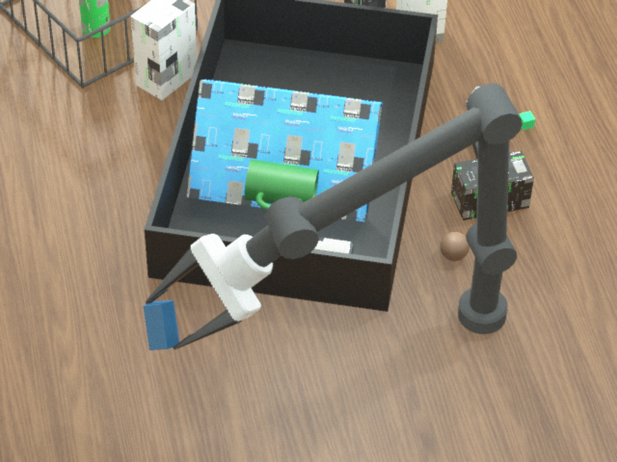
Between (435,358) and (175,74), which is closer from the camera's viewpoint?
(435,358)

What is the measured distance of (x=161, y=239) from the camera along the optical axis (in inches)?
115.05

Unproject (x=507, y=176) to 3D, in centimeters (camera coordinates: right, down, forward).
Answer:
(29.4, -8.1, 269.0)

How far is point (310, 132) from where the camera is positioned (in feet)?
9.957

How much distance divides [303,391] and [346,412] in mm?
78

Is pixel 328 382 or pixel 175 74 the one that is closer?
pixel 328 382

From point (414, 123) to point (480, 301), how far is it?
1.184ft

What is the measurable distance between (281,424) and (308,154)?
0.488m

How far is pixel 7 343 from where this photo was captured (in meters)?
2.907

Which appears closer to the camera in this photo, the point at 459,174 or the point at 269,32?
the point at 459,174

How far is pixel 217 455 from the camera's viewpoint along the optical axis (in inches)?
109.01

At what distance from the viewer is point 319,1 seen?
3284 millimetres

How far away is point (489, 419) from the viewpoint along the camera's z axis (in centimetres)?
282.2

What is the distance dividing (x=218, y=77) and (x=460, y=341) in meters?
0.729

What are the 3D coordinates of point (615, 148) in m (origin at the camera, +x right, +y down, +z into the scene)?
(0.543, -0.146, 3.216)

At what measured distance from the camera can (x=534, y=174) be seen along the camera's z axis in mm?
3171

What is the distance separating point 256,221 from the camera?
3.084 m
